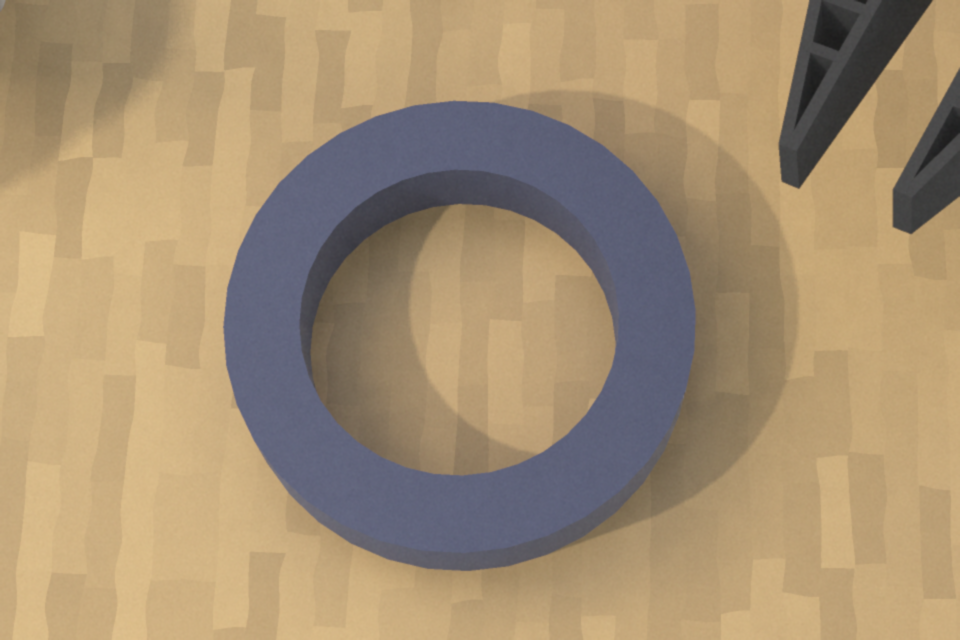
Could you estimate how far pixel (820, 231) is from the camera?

approx. 50.4 centimeters

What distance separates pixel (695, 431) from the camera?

approx. 49.0 centimeters

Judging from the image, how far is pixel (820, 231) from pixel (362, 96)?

approx. 12.3 centimeters

